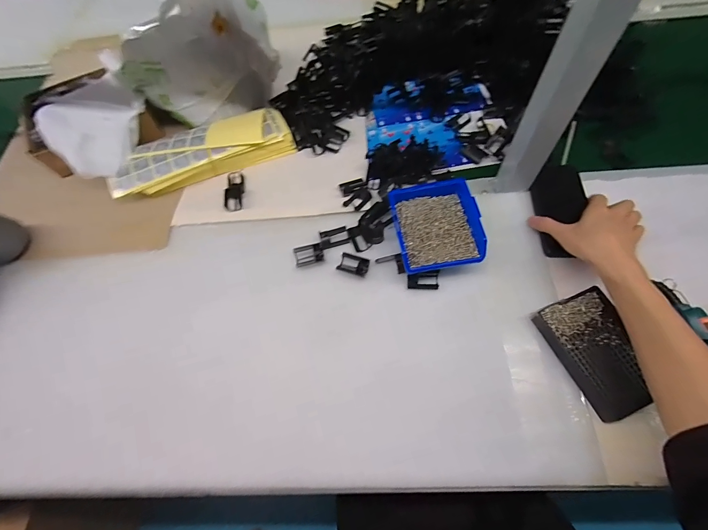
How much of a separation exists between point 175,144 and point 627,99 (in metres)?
0.849

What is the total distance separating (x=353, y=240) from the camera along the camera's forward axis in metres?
0.525

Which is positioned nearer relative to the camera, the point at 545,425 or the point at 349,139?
the point at 545,425

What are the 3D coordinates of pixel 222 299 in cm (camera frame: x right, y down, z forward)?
(-19.5, 5.2, 50.8)

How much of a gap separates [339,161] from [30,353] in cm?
55.8

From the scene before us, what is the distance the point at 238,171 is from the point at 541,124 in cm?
49.3

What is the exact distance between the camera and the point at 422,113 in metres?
0.668

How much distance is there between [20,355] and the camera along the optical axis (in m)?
0.498

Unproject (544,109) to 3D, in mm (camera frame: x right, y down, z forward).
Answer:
(232, -189, 416)

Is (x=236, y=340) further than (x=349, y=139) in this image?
No

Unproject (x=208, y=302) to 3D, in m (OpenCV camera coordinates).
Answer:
(-0.216, 0.055, 0.509)

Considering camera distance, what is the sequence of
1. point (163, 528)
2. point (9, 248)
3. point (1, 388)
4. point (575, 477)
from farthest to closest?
1. point (163, 528)
2. point (9, 248)
3. point (1, 388)
4. point (575, 477)

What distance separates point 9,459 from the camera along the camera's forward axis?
455 mm

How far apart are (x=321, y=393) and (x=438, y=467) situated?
0.165 metres

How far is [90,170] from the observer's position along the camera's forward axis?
58.1cm

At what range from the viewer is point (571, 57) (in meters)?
0.358

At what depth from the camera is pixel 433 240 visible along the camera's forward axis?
0.477 metres

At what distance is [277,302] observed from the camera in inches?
19.46

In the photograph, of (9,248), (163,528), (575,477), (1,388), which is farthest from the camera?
(163,528)

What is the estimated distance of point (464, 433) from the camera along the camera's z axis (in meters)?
0.410

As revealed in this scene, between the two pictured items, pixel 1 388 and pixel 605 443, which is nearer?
pixel 605 443

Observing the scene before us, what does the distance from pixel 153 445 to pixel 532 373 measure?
1.603ft

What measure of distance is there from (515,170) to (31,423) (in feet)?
2.508
